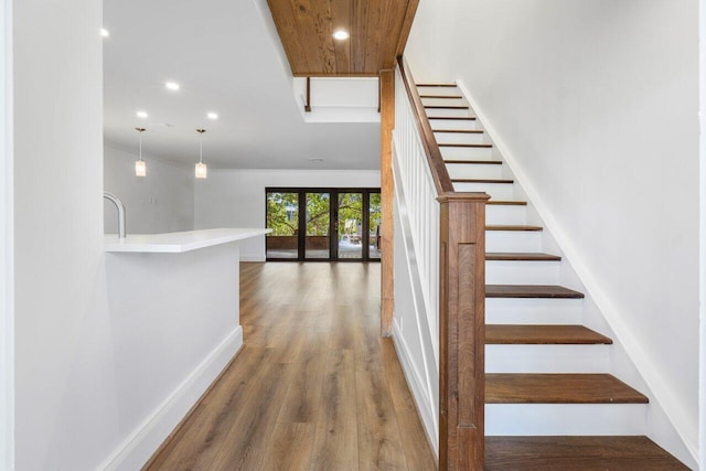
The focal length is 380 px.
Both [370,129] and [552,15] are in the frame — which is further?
[370,129]

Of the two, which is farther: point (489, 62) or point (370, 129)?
point (370, 129)

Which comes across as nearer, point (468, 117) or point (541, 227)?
point (541, 227)

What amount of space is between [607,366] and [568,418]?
410mm

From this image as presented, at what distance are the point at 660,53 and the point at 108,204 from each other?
6.76 m

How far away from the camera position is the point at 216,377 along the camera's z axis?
256 centimetres

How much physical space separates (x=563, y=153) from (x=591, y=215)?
19.0 inches

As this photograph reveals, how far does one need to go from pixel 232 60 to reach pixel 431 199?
7.44 ft

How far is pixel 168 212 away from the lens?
8617mm

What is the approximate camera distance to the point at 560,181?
2.41 meters

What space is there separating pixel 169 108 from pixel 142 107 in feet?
0.95

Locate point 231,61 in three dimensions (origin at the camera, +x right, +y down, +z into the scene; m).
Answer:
(-1.00, -1.43, 3.13)

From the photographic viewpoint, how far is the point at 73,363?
1.27m

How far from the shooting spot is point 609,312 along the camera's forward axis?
1.91 metres

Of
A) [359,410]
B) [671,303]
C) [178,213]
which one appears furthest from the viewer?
[178,213]

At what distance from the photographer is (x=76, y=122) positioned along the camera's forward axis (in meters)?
1.28

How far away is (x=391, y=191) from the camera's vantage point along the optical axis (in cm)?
356

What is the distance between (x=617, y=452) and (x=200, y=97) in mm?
4371

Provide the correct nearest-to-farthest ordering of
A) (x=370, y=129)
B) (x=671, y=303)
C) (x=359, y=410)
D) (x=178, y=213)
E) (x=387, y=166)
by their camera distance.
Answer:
(x=671, y=303)
(x=359, y=410)
(x=387, y=166)
(x=370, y=129)
(x=178, y=213)

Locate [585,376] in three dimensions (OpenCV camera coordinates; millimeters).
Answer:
(1113, 677, 1831)

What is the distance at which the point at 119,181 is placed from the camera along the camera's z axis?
6832 mm

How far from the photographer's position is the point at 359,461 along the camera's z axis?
172cm

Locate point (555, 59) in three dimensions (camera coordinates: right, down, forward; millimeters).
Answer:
(1296, -1130, 2445)
